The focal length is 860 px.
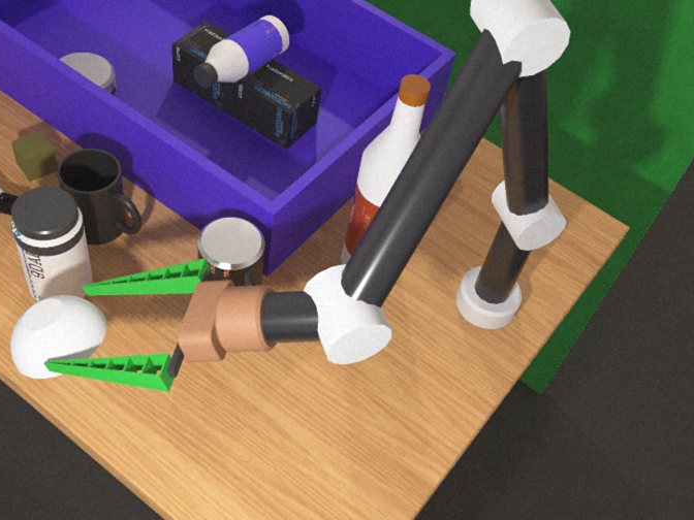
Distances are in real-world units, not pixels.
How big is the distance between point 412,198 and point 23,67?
25.91 inches

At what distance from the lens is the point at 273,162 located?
118.7 centimetres

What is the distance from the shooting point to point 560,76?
1514 mm

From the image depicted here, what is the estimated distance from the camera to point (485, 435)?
2.015 meters

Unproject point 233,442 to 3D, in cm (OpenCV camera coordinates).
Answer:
(-12.2, 19.7, 93.5)

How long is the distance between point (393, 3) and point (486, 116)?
3.352ft

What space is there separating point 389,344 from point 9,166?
0.541 metres

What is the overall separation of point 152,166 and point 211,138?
14.1 centimetres

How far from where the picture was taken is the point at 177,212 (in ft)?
3.645

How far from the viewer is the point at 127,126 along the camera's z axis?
1055 mm

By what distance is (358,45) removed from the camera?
1284 mm

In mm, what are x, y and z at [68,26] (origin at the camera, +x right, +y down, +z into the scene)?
(-414, -349, 1298)

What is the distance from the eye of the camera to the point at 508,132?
0.802 meters

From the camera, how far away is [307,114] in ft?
3.927

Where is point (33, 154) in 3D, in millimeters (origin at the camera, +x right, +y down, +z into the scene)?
(-392, -133, 1092)

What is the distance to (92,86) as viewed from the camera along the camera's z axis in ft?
3.489

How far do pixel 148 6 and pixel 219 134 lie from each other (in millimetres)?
295
